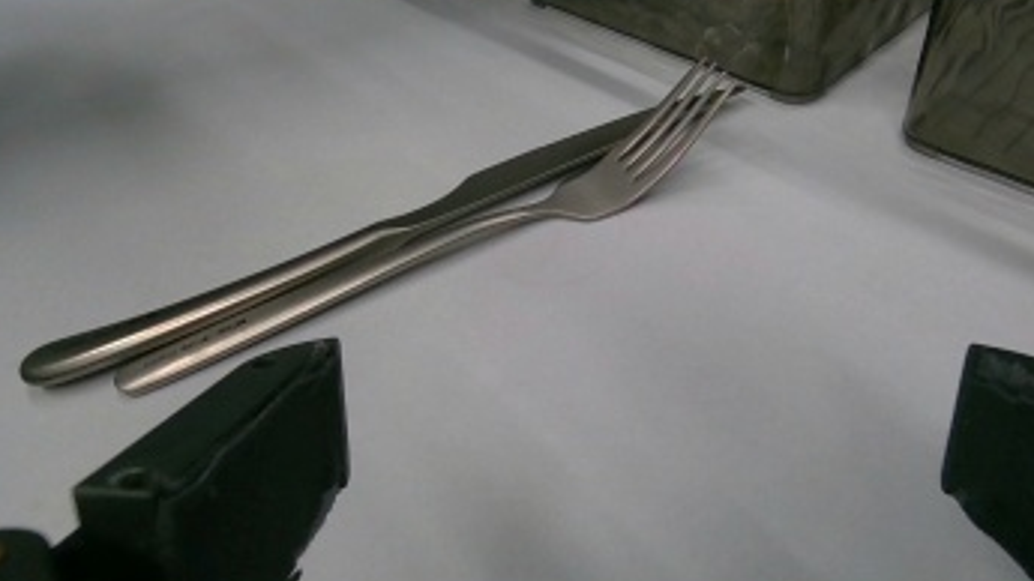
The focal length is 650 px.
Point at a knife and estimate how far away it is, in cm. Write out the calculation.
Position in the image: (85, 351)
Edges: (26, 376), (624, 137)
Span in the image = √((624 - 26)² + (376 - 137)²) = 644 px
Actual span ≈ 18.7 cm
Distance from the camera = focal length · actual span / span in the image = 650 · 18.7 / 644 = 18.9 cm
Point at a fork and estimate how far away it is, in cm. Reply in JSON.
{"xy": [594, 196], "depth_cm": 19.8}
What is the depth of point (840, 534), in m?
0.127
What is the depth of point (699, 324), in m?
0.165
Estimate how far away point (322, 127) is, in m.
0.253
